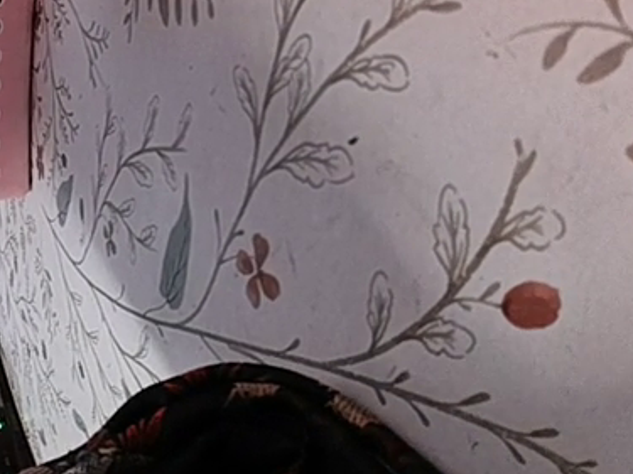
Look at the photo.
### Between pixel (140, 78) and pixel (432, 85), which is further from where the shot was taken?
pixel (140, 78)

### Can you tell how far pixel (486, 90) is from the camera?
6.6cm

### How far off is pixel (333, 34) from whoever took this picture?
8.7cm

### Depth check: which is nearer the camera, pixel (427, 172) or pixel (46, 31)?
pixel (427, 172)

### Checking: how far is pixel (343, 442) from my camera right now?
8.1cm

